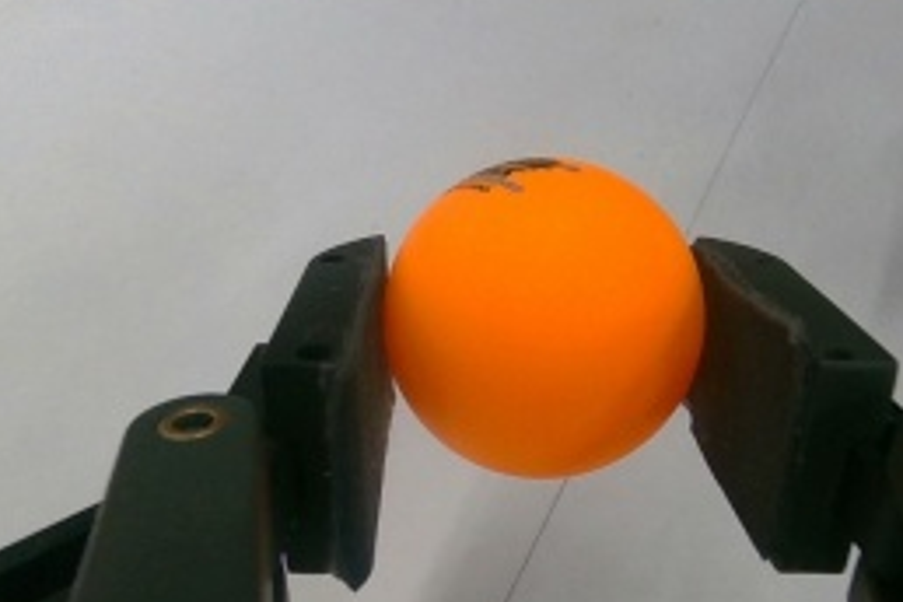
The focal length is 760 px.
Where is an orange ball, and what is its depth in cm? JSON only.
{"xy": [544, 313], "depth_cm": 7.5}
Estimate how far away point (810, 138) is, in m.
0.257
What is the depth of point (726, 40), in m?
0.282
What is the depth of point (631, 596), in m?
0.164
